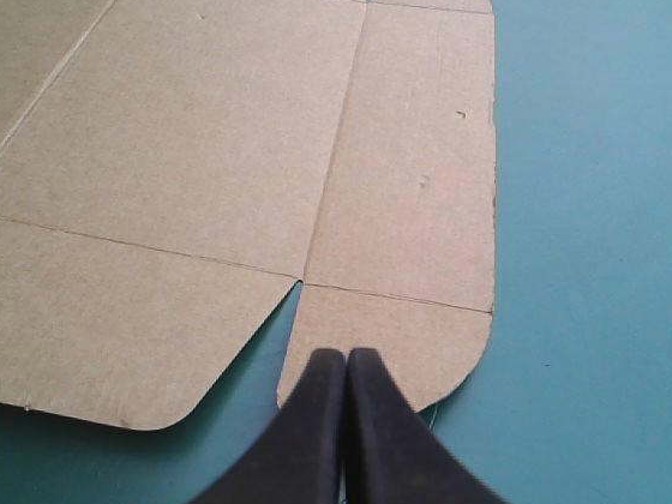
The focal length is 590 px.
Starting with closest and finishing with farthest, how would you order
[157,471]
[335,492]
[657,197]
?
1. [335,492]
2. [157,471]
3. [657,197]

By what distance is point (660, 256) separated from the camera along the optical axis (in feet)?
1.09

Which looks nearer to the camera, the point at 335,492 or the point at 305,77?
the point at 335,492

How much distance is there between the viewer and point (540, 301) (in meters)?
0.31

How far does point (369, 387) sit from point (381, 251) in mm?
218

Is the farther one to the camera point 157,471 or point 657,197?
point 657,197

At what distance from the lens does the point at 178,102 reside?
14.71 inches

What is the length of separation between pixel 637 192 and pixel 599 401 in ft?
0.48

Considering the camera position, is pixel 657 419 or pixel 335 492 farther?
pixel 657 419

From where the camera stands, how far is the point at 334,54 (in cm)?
41.6

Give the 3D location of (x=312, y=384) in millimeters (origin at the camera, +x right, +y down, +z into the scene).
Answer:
(-4, 22, 101)

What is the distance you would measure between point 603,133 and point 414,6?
177 mm

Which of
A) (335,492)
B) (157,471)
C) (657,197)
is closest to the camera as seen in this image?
(335,492)

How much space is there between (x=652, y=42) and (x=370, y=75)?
0.752ft

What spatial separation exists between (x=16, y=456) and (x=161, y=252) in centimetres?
11.0

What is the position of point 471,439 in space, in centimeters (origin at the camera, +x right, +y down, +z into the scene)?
(5.9, 8.2, 26.3)

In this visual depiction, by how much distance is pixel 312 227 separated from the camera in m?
0.32

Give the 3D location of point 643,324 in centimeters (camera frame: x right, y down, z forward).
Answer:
(15.6, 3.7, 30.4)

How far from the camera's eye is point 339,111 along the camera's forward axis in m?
0.38

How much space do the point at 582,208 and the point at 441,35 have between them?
7.02 inches

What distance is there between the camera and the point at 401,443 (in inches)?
3.31

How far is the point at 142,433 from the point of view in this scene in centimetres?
25.6

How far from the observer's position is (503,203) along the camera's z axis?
0.35 metres
